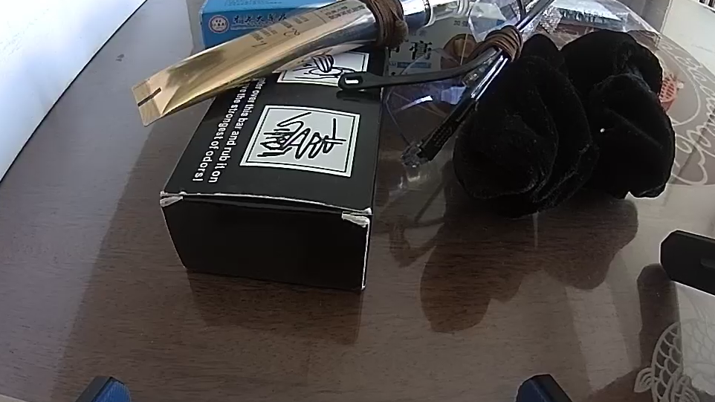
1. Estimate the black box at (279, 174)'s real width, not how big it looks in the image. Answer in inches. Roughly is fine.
2 in
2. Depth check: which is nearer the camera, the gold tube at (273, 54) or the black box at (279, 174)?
the black box
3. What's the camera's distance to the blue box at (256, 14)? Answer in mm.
183 mm
